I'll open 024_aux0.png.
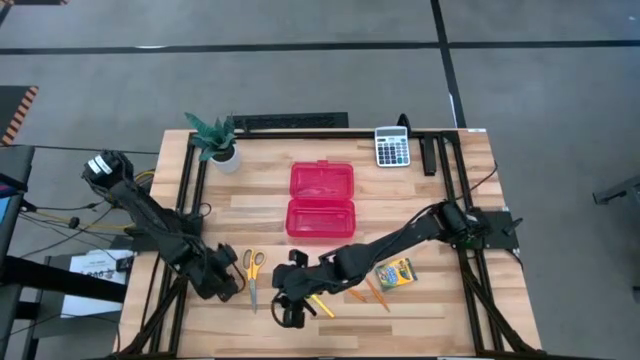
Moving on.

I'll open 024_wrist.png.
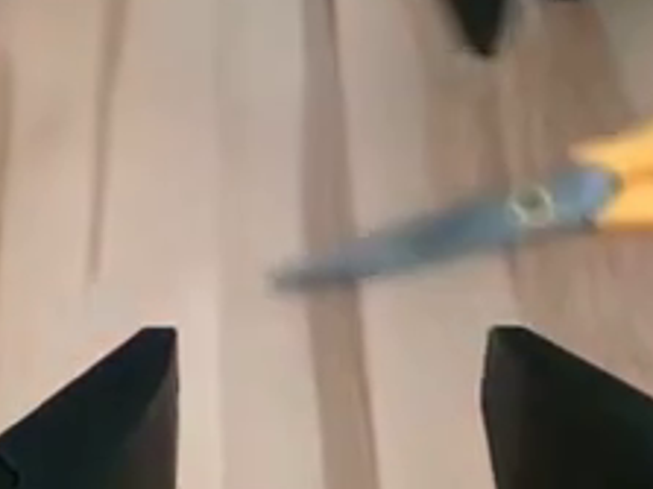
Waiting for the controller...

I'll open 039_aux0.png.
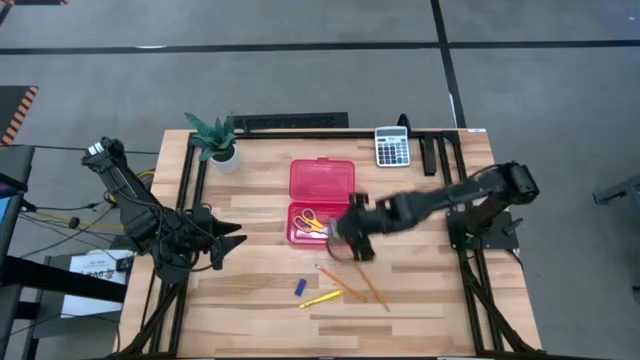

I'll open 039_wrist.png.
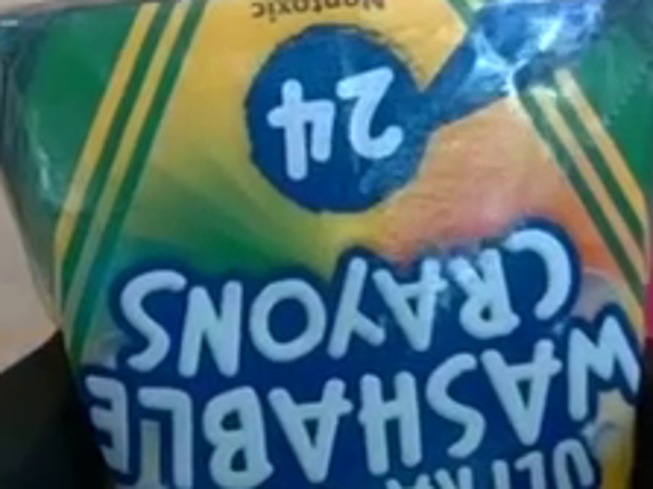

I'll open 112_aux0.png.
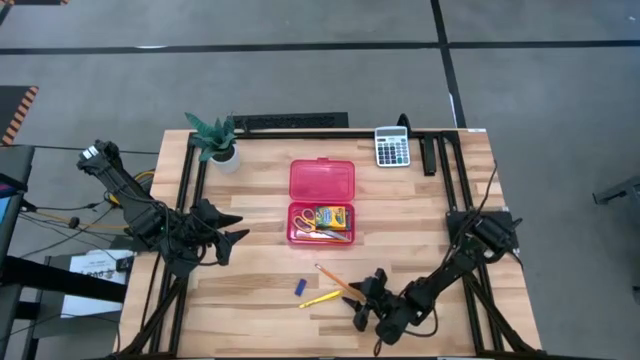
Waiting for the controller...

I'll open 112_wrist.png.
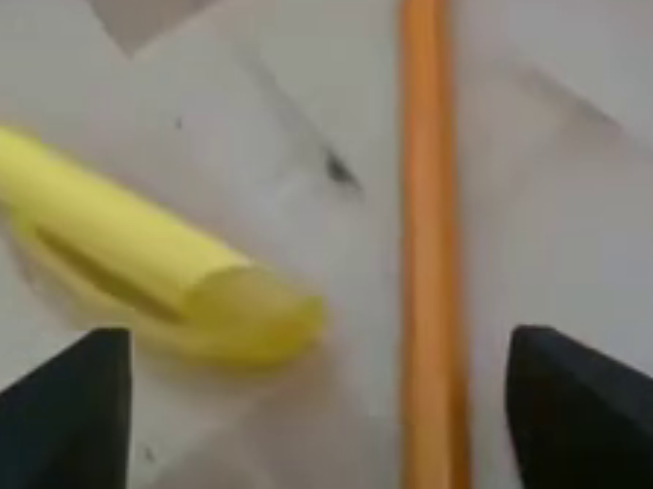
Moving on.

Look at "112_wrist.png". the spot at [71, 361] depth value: 9 cm
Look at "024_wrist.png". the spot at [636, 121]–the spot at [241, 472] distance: 16 cm
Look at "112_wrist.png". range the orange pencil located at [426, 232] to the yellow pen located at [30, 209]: 6 cm
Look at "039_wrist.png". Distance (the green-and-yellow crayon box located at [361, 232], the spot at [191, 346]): 2 cm
